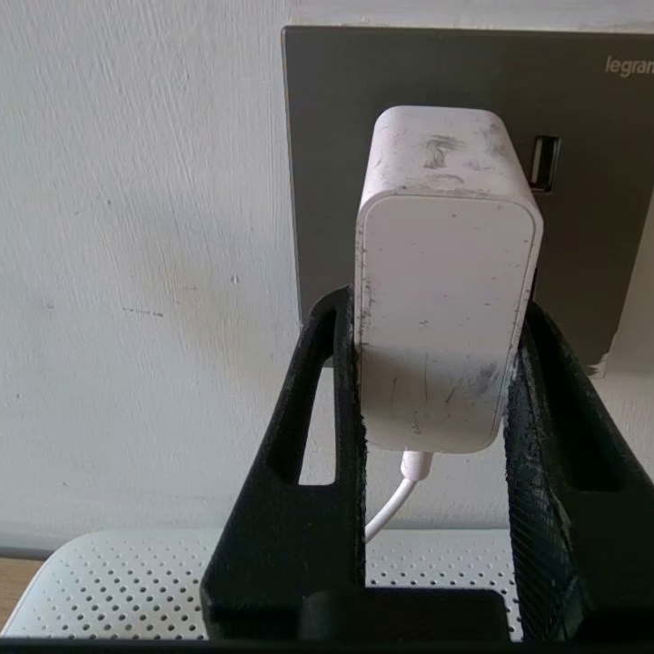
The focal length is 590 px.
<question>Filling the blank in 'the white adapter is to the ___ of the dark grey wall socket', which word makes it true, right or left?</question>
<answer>left</answer>
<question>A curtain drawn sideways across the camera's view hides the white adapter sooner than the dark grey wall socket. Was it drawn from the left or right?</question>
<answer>left</answer>
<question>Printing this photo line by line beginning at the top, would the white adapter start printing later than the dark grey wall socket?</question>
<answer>yes</answer>
